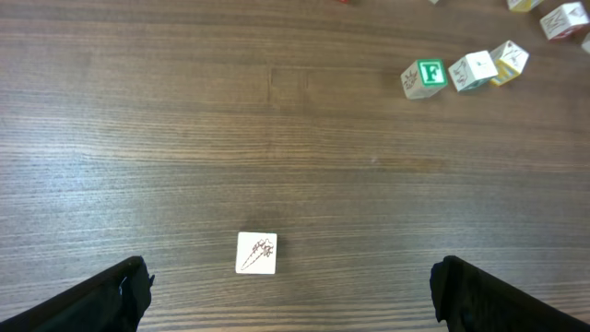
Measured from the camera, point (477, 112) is 33.4 centimetres away.
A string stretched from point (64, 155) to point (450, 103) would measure 37.5 centimetres.
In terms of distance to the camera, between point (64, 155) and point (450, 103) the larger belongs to point (450, 103).
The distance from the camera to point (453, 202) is 30.3 centimetres.
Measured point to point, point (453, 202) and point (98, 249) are 32.3 centimetres apart.
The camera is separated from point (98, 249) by 23.1 centimetres.
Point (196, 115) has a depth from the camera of 27.1 centimetres.
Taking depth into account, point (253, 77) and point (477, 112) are 25.0 centimetres apart.
